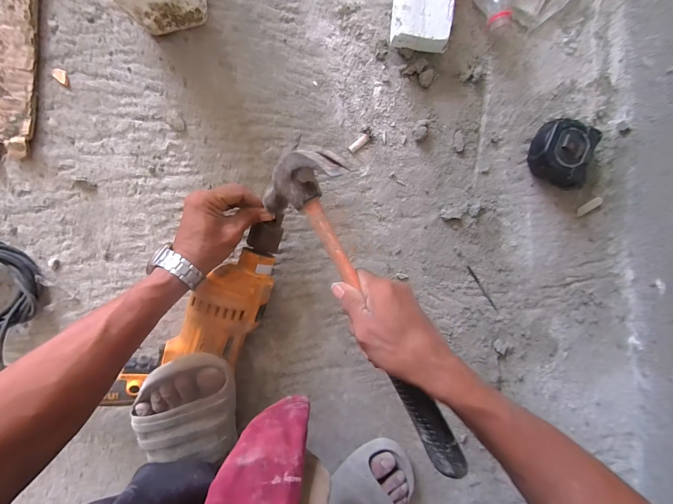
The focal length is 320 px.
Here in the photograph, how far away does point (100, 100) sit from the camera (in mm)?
423

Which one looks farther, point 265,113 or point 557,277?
point 557,277

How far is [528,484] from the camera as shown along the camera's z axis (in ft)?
0.809

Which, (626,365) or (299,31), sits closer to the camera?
(299,31)

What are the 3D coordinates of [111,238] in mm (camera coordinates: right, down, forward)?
(-303, -19, 436)

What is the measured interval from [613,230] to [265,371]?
564 mm

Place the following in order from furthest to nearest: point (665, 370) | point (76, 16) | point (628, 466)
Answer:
point (628, 466) → point (665, 370) → point (76, 16)

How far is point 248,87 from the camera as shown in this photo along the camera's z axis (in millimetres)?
439

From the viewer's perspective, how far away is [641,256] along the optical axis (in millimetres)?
472

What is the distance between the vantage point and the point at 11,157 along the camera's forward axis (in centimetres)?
41.3

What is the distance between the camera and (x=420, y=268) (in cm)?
47.6

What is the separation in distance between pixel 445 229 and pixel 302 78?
0.293m

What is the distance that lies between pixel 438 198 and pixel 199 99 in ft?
1.163

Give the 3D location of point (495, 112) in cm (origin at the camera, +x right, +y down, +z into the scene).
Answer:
(23.0, -20.1, 46.6)

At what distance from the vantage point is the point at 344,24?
0.444 meters

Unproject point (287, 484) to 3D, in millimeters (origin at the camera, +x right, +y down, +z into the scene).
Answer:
(-34, 163, 228)

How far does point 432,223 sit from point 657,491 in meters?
0.554

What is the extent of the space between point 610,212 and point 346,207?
40.3 cm

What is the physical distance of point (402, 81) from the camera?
45.4 centimetres

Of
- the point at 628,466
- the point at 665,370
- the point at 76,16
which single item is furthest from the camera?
the point at 628,466

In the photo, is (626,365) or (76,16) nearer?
(76,16)

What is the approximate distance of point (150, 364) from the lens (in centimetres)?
40.5

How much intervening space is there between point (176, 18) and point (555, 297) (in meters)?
0.642
